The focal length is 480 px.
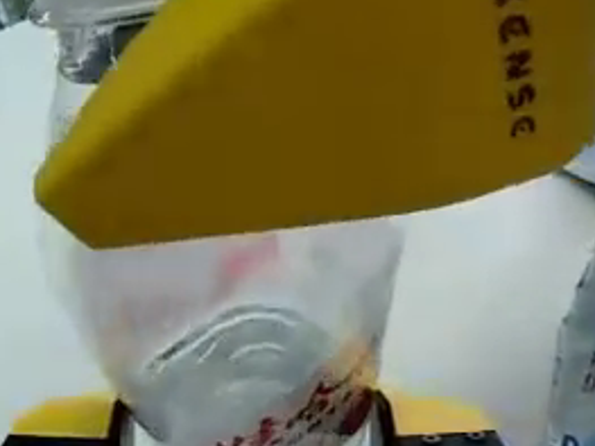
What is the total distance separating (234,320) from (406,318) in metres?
0.15

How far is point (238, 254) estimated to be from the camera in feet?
0.21

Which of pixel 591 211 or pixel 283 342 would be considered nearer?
pixel 283 342

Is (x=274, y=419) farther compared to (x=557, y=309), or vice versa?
(x=557, y=309)

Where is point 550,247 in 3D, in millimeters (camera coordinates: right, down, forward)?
(135, 15, 228)

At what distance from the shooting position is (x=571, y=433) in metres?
0.14

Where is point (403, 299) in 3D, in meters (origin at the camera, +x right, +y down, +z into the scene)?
(0.048, 0.035, 0.212)

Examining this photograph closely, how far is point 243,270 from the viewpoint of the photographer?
6.4cm

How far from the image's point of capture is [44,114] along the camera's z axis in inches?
14.68

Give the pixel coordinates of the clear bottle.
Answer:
[225, 361]

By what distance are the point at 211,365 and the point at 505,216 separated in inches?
8.70

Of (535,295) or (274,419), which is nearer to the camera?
(274,419)

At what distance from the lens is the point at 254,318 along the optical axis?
0.223ft

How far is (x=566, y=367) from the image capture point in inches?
6.58

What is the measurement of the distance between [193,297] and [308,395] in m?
0.03

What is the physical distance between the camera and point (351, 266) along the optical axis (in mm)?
73

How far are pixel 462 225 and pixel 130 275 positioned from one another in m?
0.21

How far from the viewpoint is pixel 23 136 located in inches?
13.65
